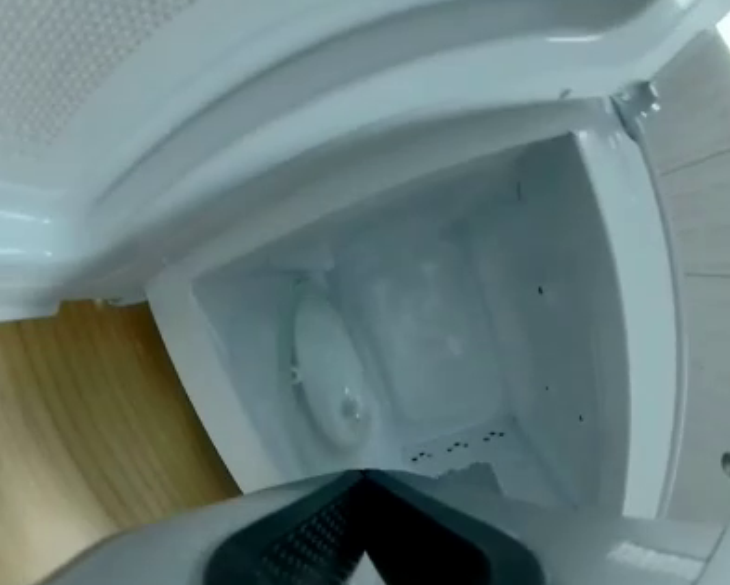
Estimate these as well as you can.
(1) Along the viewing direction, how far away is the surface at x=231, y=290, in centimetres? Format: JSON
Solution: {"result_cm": 15.3}
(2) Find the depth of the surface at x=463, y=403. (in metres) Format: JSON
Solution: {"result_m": 0.376}
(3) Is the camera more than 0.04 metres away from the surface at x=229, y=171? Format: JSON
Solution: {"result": true}
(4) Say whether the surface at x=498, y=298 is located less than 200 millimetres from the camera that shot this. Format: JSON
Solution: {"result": false}
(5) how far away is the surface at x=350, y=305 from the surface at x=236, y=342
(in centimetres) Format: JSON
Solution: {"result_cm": 23.9}
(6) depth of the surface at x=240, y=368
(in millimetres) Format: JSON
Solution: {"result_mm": 135}
